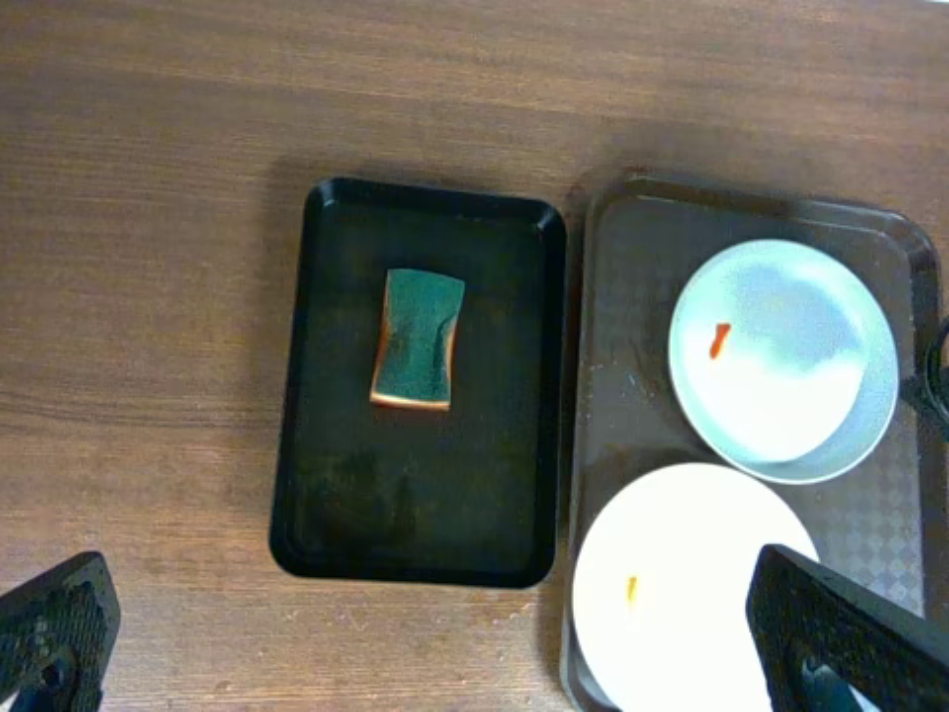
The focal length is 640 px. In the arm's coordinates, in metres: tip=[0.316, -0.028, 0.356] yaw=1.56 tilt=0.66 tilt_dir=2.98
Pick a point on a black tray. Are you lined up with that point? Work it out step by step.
Black tray: at (416, 501)
Where the gripper would land if lowered vertically: (376, 503)
Error right in the image ≈ 0.028 m
Error up in the image ≈ 0.001 m
Image right, in the arm's axes = (cos(yaw), sin(yaw)) = (cos(1.56), sin(1.56)) = (0.011, 1.000)
Image up, in the arm's axes = (-sin(yaw), cos(yaw)) = (-1.000, 0.011)
Move = error right × image right + error up × image up = 0.028 × (0.011, 1.000) + 0.001 × (-1.000, 0.011) = (-0.001, 0.028) m
Goal = tip + move = (0.316, -0.028) + (-0.001, 0.028) = (0.315, 0.000) m
Distance to move = √((-0.001)² + 0.028²) = 0.028 m
Lined up (within 0.02 m)? 0.028 ≥ 0.02, so no
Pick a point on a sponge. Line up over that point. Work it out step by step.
Sponge: at (424, 293)
Where the gripper would land if lowered vertically: (376, 503)
Error right in the image ≈ 0.028 m
Error up in the image ≈ 0.147 m
Image right, in the arm's axes = (cos(yaw), sin(yaw)) = (cos(1.56), sin(1.56)) = (0.011, 1.000)
Image up, in the arm's axes = (-sin(yaw), cos(yaw)) = (-1.000, 0.011)
Move = error right × image right + error up × image up = 0.028 × (0.011, 1.000) + 0.147 × (-1.000, 0.011) = (-0.147, 0.030) m
Goal = tip + move = (0.316, -0.028) + (-0.147, 0.030) = (0.169, 0.002) m
Distance to move = √((-0.147)² + 0.030²) = 0.150 m
Lined up before the move (within 0.02 m)? 0.150 ≥ 0.02, so no
